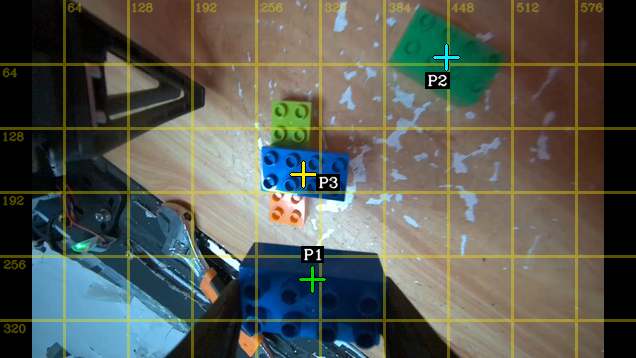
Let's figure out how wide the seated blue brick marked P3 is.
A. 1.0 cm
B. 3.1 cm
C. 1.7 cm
B

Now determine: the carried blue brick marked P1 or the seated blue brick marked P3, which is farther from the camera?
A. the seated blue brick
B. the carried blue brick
A

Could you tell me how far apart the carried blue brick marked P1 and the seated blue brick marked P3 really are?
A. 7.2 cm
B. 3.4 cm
A

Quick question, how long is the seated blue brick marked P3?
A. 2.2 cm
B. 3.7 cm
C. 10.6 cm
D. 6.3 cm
D

